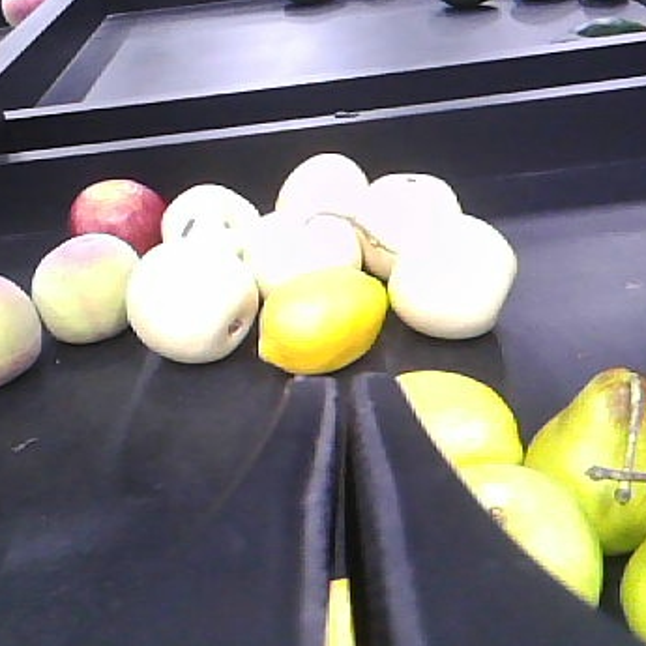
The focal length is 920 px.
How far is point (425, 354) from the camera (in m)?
0.602
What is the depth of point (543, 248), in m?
0.711
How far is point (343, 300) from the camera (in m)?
0.580
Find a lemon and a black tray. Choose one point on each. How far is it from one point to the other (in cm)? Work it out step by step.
Lemon: at (323, 317), depth ≈ 57.1 cm
Black tray: at (79, 506), depth ≈ 51.6 cm
Gap across the image ≈ 16.6 cm
Depth gap = 57.1 - 51.6 = 5.5 cm
Total distance = sqrt(gap across the image^2 + depth gap^2) = sqrt(16.6^2 + 5.5^2) = 17.5 cm
